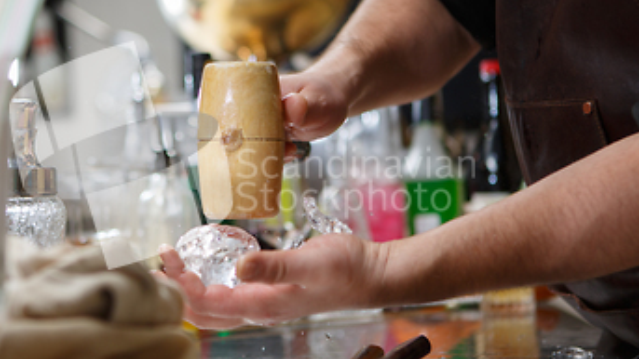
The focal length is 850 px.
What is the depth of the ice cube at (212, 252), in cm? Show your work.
Opposite edges: (174, 248), (259, 248)
Real size ≈ 8.6 cm
Size in pixels = 259 - 174 = 85 px
Depth = focal length * real size / size in pixels = 850 * 8.6 / 85 = 86.0 cm
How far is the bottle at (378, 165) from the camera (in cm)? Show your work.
Opposite edges: (372, 110), (381, 241)
Real size ≈ 26.7 cm
Size in pixels = sqrt((381 - 372)^2 + (241 - 110)^2) = 131 px
Depth = focal length * real size / size in pixels = 850 * 26.7 / 131 = 173.2 cm
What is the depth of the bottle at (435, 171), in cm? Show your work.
Opposite edges: (424, 98), (436, 227)
Real size ≈ 25.3 cm
Size in pixels = sqrt((436 - 424)^2 + (227 - 98)^2) = 130 px
Depth = focal length * real size / size in pixels = 850 * 25.3 / 130 = 165.4 cm
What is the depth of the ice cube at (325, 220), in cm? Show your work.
Opposite edges: (303, 196), (350, 234)
Real size ≈ 7.4 cm
Size in pixels = sqrt((350 - 303)^2 + (234 - 196)^2) = 60 px
Depth = focal length * real size / size in pixels = 850 * 7.4 / 60 = 104.8 cm
